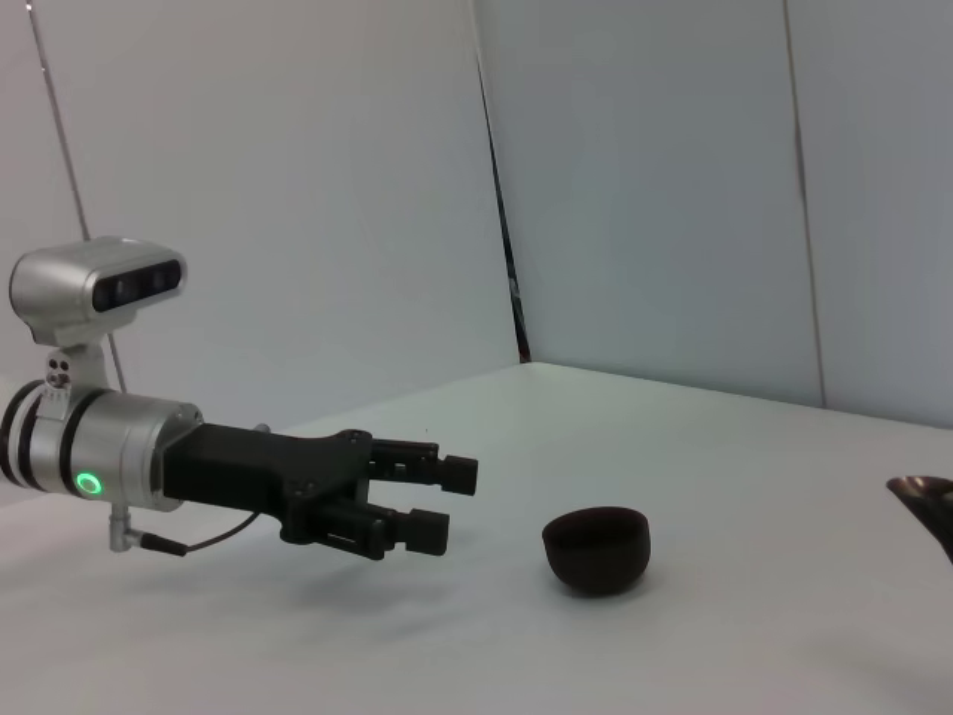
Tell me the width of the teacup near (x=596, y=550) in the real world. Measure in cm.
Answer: 4.9 centimetres.
